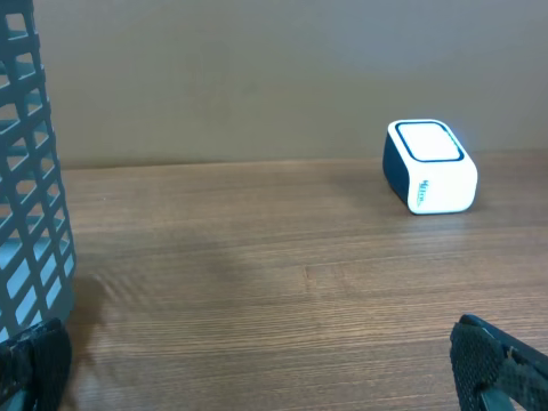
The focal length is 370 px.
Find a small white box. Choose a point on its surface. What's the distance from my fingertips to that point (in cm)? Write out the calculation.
Where the fingertips would meet: pixel (260, 337), depth ≈ 9.5 cm
Small white box: pixel (429, 170), depth ≈ 45.0 cm
Ahead = object depth - fingertip depth = 45.0 - 9.5 = 35.5 cm
Right of the fingertips ≈ 20.3 cm
Down from the fingertips ≈ -7.7 cm
Distance = sqrt(ahead^2 + right^2 + down^2) = sqrt(35.5^2 + 20.3^2 + (-7.7)^2) = 41.6 cm
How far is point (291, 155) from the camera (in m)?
0.636
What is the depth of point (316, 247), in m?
0.418
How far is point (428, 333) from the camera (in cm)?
30.9
